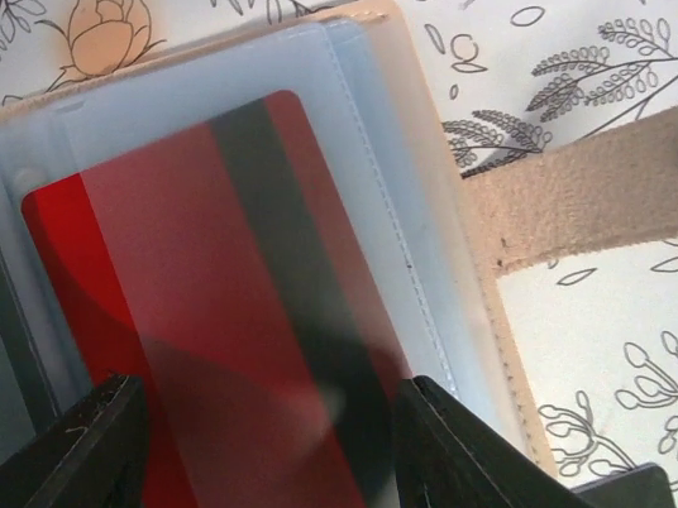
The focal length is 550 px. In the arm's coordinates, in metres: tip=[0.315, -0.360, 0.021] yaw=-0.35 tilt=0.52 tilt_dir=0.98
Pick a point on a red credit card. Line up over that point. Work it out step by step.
Red credit card: pixel (203, 257)
Spot straight below the gripper: (272, 403)
Gap right in the picture ≈ -0.012 m
Gap up in the picture ≈ 0.025 m
Picture right, in the arm's axes = (cos(yaw), sin(yaw)) = (cos(-0.35), sin(-0.35)) = (0.939, -0.343)
Picture up, in the arm's axes = (-sin(yaw), cos(yaw)) = (0.343, 0.939)
Move = gap right × picture right + gap up × picture up = -0.012 × (0.939, -0.343) + 0.025 × (0.343, 0.939) = (-0.003, 0.028) m
Goal = tip + move = (0.315, -0.360) + (-0.003, 0.028) = (0.312, -0.332) m
Length of the move = √((-0.003)² + 0.028²) = 0.028 m
Lined up before moving (within 0.02 m)? 0.028 ≥ 0.02, so no
